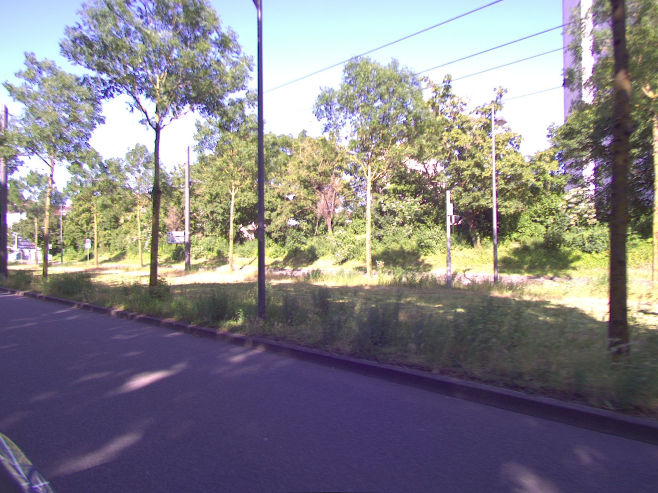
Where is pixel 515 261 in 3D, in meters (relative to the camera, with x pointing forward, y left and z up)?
(23.07, -10.56, -0.83)

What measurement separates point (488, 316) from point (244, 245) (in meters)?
35.4

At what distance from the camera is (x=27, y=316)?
9.73 meters

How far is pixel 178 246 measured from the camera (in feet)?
161

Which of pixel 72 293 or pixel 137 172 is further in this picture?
pixel 137 172

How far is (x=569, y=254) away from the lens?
21765 millimetres

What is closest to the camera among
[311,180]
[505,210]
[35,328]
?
[35,328]

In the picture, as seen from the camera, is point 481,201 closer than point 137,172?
Yes

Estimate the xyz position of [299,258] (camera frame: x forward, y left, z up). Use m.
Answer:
(35.26, 2.52, -1.02)

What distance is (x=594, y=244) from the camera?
2124 cm

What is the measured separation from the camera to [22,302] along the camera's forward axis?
41.5ft

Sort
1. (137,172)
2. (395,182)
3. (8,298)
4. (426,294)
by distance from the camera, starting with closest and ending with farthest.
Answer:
(426,294) → (8,298) → (137,172) → (395,182)

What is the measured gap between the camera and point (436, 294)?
39.9ft

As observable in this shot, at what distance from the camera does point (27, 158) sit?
17.4 m

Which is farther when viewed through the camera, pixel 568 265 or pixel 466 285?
pixel 568 265

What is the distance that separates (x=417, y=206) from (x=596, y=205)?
38.8ft

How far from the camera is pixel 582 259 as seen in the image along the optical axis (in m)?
21.3

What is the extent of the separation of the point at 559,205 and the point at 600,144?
550 cm

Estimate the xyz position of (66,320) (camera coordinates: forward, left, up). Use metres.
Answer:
(9.16, 5.81, -1.59)

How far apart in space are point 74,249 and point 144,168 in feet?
181

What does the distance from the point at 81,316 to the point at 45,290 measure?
204 inches

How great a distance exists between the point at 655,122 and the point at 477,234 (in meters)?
22.6

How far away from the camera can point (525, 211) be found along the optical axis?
26.0 m
